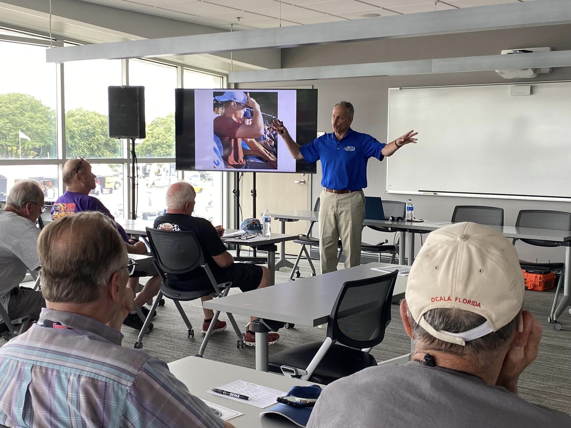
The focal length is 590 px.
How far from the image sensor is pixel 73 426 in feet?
4.14

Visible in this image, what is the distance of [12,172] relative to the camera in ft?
20.5

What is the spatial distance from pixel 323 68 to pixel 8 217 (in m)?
4.04

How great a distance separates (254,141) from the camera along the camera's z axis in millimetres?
6945

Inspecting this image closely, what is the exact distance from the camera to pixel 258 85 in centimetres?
929

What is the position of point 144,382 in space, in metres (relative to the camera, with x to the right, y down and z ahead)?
(-0.30, 0.36, 1.26)

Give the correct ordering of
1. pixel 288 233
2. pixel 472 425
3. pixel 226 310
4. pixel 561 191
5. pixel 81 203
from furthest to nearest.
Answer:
pixel 288 233
pixel 561 191
pixel 81 203
pixel 226 310
pixel 472 425

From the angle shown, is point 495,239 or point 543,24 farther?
point 543,24

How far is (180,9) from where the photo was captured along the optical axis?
6.70 meters

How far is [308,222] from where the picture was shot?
29.9 ft

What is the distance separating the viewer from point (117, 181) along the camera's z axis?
7668mm

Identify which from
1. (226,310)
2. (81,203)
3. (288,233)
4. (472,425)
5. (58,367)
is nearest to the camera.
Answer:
(472,425)

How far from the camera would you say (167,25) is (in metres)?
7.20

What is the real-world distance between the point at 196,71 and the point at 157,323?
4856 mm

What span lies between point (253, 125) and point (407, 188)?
261 cm

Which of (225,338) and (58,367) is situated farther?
(225,338)

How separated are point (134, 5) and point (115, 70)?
120cm

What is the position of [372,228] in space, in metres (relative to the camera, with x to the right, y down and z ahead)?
(0.98, 0.16, 6.61)

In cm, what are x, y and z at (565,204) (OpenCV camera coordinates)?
(346, -12, 731)

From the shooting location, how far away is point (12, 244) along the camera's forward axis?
346cm

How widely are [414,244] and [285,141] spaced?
2.45m

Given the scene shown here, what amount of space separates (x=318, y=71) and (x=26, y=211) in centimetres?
388
